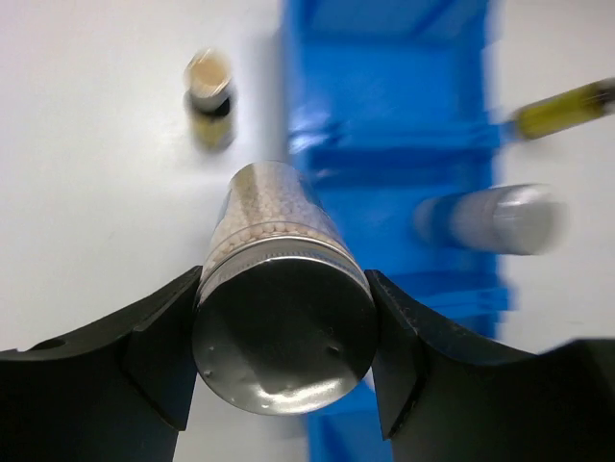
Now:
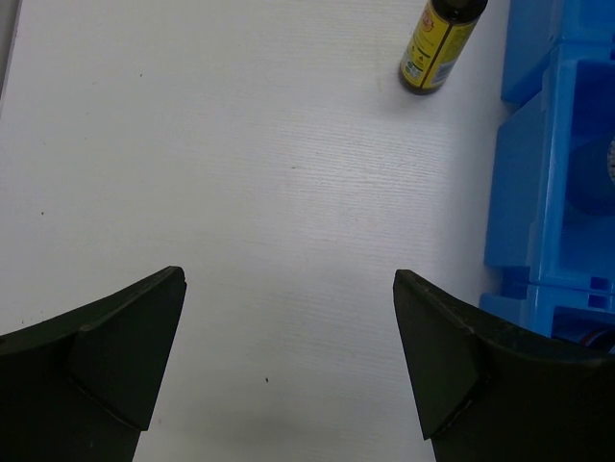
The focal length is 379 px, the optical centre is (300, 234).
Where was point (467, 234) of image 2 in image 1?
hidden
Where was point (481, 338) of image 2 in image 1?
on the gripper
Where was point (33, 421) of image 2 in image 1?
on the gripper
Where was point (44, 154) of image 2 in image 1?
out of view
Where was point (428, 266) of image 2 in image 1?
hidden
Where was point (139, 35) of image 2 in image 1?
out of view
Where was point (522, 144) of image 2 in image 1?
hidden
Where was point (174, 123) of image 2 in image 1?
out of view
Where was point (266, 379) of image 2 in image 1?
hidden
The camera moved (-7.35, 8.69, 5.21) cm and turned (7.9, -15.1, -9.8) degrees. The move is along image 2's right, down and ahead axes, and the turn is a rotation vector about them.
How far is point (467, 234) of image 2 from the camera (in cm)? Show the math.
Match in image 1: hidden, so can't triangulate
Depth ≈ 33.9 cm
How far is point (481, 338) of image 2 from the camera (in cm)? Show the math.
Match in image 1: it moves with the camera, so can't triangulate
Depth ≈ 7.9 cm
